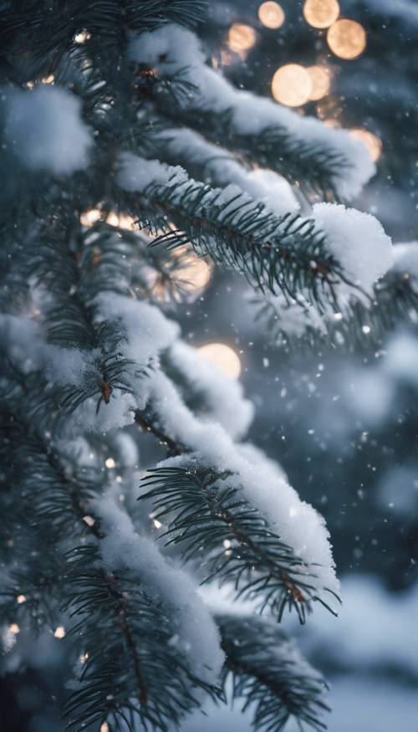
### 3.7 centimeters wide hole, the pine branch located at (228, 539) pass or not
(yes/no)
No.

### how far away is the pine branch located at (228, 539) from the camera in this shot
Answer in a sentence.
The z-distance from the camera to the pine branch located at (228, 539) is 468 millimeters.

